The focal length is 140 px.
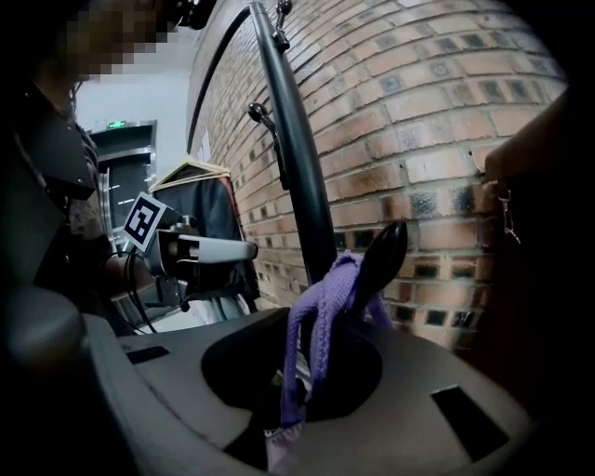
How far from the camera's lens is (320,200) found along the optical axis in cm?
9.8

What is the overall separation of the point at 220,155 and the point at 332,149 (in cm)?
77.5

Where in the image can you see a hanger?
[190, 174]

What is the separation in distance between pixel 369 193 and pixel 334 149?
0.438 ft

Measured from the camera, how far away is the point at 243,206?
664 millimetres

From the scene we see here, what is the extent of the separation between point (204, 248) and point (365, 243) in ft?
1.00

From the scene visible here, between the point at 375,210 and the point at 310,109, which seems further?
the point at 310,109

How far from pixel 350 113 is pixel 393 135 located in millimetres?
107

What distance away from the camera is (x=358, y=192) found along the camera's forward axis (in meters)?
0.28

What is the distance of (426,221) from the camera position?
20.5 centimetres

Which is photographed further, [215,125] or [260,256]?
[215,125]

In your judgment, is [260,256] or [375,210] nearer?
[375,210]

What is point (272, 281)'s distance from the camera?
0.64 meters

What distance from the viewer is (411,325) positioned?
0.25 metres

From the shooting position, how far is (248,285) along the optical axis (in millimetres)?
730

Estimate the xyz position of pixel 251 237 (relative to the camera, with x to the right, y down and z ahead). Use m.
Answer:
(-0.229, 0.003, 0.672)

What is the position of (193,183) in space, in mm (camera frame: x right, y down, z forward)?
(-546, -279, 615)

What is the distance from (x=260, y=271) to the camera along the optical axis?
2.286ft
